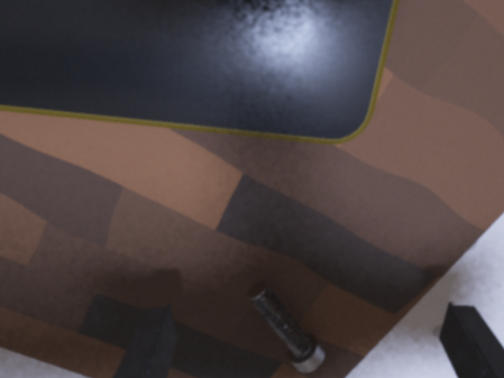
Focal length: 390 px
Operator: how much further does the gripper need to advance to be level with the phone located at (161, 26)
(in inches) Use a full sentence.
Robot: In the pointing direction, the distance still to close between the jaws and the phone located at (161, 26) is 0.5 inches.
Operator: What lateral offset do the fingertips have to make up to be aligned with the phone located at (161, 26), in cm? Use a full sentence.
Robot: I need to move sideways to line up with the phone located at (161, 26), and the move is 3.7 centimeters left.
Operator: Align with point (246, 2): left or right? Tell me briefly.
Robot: In this image, point (246, 2) sits on the gripper's left.
